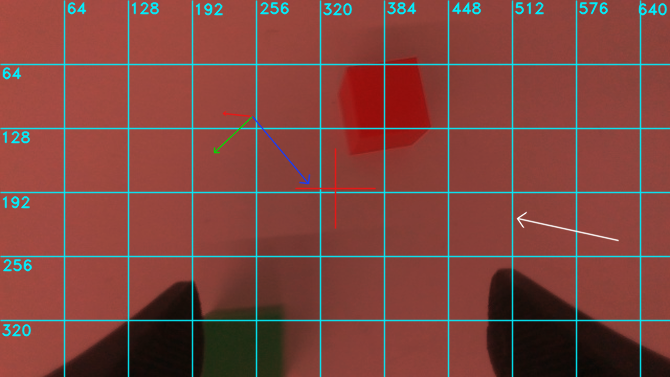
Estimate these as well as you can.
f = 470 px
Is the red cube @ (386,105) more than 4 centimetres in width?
yes
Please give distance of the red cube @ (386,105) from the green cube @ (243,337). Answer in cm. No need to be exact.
around 17 centimetres
